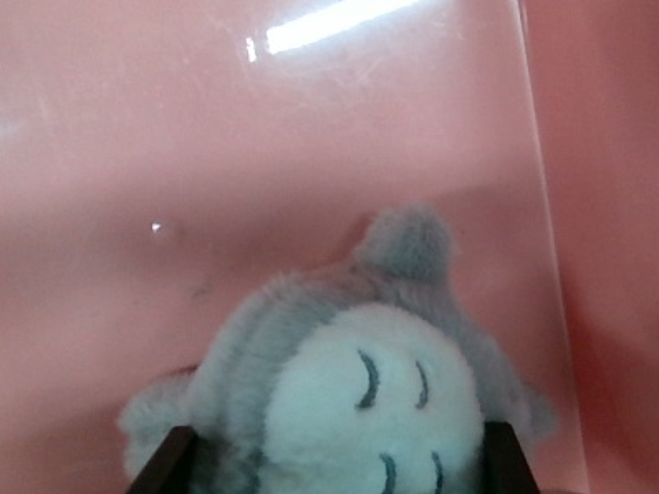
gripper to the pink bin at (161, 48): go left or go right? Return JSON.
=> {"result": "left"}
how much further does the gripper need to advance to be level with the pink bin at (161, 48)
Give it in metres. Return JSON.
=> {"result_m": 0.023}
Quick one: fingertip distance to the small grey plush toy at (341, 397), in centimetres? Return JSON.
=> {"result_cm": 4.1}
